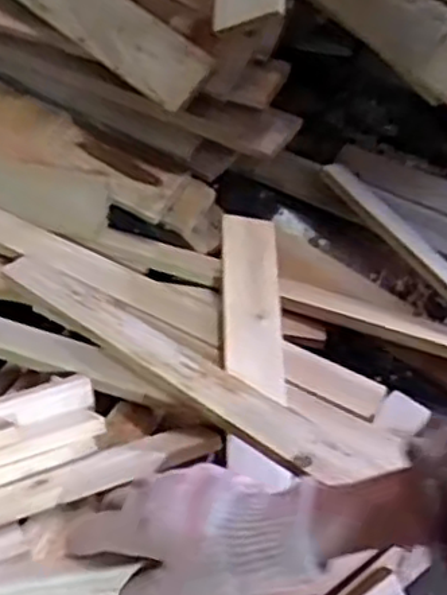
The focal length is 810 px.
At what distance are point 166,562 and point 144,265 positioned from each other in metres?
0.459

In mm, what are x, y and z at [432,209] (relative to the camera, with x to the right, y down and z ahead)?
(241, -99, 953)

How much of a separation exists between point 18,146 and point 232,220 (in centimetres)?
29.5

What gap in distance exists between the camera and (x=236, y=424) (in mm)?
665

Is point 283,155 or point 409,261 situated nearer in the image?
point 409,261

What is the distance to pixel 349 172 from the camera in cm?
97.9

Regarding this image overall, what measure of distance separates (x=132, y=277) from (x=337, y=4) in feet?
1.263

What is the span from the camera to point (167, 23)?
3.204ft

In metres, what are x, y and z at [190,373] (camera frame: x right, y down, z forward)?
(-0.029, 0.068, 0.711)

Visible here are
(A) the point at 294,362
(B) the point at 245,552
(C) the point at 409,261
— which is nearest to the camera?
(B) the point at 245,552

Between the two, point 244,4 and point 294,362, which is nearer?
point 294,362

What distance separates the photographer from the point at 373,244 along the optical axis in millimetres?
935

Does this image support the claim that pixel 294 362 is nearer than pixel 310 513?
No

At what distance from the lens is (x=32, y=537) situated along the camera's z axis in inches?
23.83

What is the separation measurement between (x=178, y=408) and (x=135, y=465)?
0.069 m

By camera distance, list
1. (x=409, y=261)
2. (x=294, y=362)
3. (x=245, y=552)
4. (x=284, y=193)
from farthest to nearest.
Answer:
(x=284, y=193) → (x=409, y=261) → (x=294, y=362) → (x=245, y=552)

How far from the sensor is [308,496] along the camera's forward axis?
486mm

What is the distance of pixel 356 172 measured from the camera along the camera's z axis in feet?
3.233

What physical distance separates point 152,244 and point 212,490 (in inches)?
18.68

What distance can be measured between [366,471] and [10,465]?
0.932ft

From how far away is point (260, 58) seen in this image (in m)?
0.984

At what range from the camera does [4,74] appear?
1084 millimetres

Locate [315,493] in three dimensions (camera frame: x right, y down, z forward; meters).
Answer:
(0.057, 0.121, 0.487)
